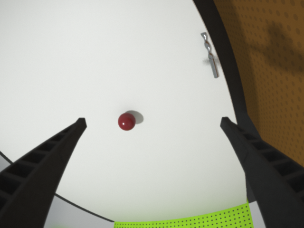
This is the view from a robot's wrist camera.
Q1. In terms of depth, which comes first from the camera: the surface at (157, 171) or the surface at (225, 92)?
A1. The surface at (225, 92).

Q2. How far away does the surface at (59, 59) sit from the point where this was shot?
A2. 267mm.

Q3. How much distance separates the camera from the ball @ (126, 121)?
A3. 314mm.

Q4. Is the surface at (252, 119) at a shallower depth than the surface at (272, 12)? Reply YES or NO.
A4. NO.

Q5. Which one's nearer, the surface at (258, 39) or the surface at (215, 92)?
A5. The surface at (215, 92).

